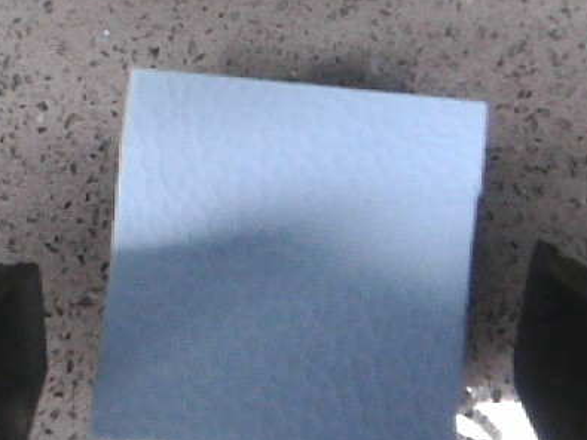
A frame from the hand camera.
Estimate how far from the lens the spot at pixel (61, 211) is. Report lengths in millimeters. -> Estimated at 182 mm.
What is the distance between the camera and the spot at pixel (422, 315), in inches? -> Roughly 4.7 in.
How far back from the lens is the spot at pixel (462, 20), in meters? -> About 0.180 m.
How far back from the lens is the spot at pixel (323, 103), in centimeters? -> Around 11.9 cm.
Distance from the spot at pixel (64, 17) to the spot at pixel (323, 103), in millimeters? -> Around 96 mm.
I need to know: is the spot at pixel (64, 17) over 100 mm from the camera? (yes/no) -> yes
